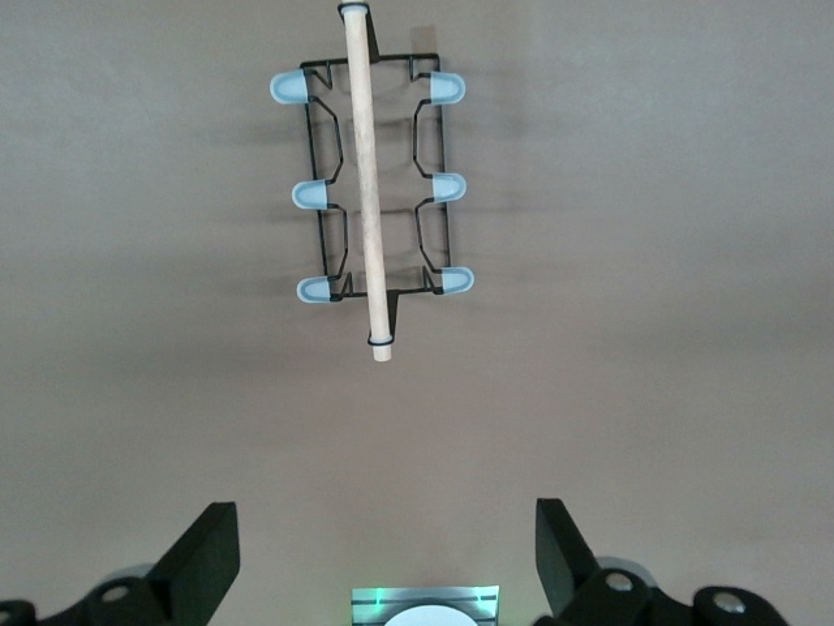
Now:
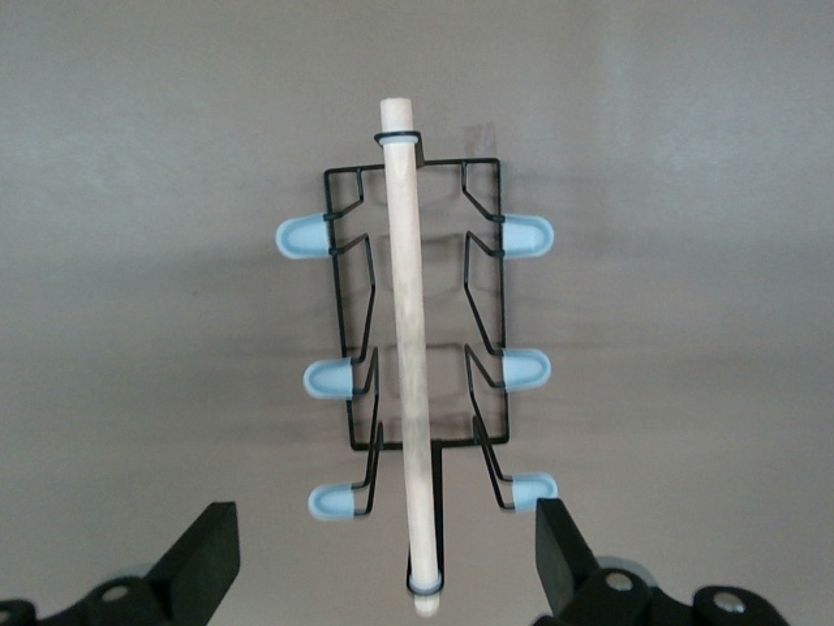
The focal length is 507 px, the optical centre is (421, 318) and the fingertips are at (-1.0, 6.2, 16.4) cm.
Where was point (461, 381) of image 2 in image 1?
[414, 241]
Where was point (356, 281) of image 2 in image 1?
[328, 157]
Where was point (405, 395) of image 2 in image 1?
[363, 195]
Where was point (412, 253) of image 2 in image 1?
[364, 91]
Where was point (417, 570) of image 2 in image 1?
[374, 328]
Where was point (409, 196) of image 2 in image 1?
[363, 49]
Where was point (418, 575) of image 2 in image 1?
[375, 331]
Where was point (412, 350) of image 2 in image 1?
[367, 161]
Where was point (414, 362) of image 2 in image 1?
[368, 170]
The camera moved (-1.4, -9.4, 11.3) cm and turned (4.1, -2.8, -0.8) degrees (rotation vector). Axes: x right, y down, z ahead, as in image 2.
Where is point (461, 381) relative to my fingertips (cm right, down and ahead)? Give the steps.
Match in image 1: (414, 241)
Lens distortion: small
Corrected for the turn = (414, 241) rotated by (-4.1, 2.8, 0.8) degrees = (440, 278)
Parallax in y = 278 − 381 = -103 px
Pixels from centre = 278 − 318 = -40 px
Depth = (focal length × move down − pixels from centre × move ahead) / parallax = (507 × (-9.4) − (-40) × 11.3) / (-103) = (-4765.8 − (-452)) / (-103) = -4313.8 / (-103) = 41.9 cm
Right of the camera = (x − centre x) × depth / focal length = (461 − 421) × 41.9 / 507 = 3.3 cm
Down from the camera = (y − centre y) × depth / focal length = (381 − 318) × 41.9 / 507 = 5.2 cm
Offset = (right, down, depth) − fingertips = (3.3, 5.2, 41.9) − (-1.0, 6.2, 16.4) = (4.3, -1.0, 25.5) cm
Is that point where the fingertips would close? no
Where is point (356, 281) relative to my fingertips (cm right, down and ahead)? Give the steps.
Match in image 1: (328, 157)
Lens distortion: small
Corrected for the turn = (328, 157) rotated by (-4.1, 2.8, 0.8) degrees = (357, 196)
Parallax in y = 196 − 281 = -85 px
Pixels from centre = 196 − 318 = -122 px
Depth = (focal length × move down − pixels from centre × move ahead) / parallax = (507 × (-9.4) − (-122) × 11.3) / (-85) = (-4765.8 − (-1378.6)) / (-85) = -3387.2 / (-85) = 39.8 cm
Right of the camera = (x − centre x) × depth / focal length = (356 − 421) × 39.8 / 507 = -5.1 cm
Down from the camera = (y − centre y) × depth / focal length = (281 − 318) × 39.8 / 507 = -2.9 cm
Offset = (right, down, depth) − fingertips = (-5.1, -2.9, 39.8) − (-1.0, 6.2, 16.4) = (-4.1, -9.1, 23.4) cm
Is that point where the fingertips would close? no
